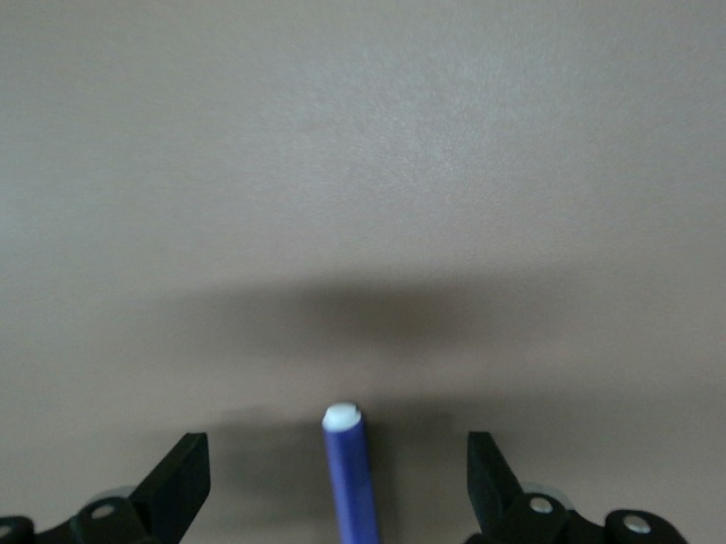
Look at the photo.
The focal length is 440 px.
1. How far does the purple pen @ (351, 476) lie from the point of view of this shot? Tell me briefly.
16.2 cm.
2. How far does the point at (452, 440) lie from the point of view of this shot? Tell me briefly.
17.2 cm.
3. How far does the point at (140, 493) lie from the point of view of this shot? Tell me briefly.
11.5 cm.
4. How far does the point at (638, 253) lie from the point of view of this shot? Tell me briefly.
15.8 cm.
